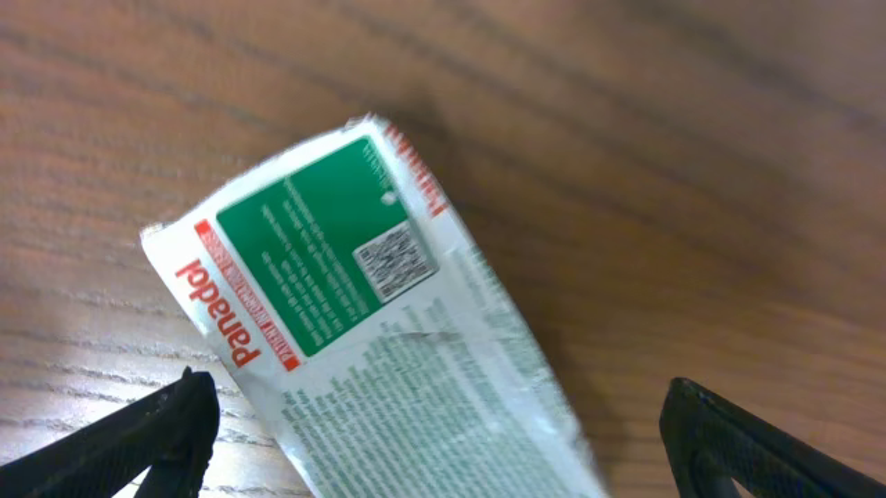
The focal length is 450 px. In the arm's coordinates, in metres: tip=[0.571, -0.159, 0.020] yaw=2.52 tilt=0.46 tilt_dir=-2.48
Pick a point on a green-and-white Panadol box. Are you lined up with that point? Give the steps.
Green-and-white Panadol box: pixel (330, 278)
Where the gripper would land: (436, 409)
Gap right in the picture ≈ -0.023 m
Gap up in the picture ≈ 0.028 m
Picture right, in the arm's axes = (cos(yaw), sin(yaw)) = (cos(2.52), sin(2.52)) = (-0.813, 0.582)
Picture up, in the arm's axes = (-sin(yaw), cos(yaw)) = (-0.582, -0.813)
Move = gap right × picture right + gap up × picture up = -0.023 × (-0.813, 0.582) + 0.028 × (-0.582, -0.813) = (0.002, -0.036) m
Goal = tip + move = (0.571, -0.159) + (0.002, -0.036) = (0.573, -0.195) m
Length of the move = √(0.002² + (-0.036)²) = 0.036 m
Lined up (within 0.02 m)? 0.036 ≥ 0.02, so no
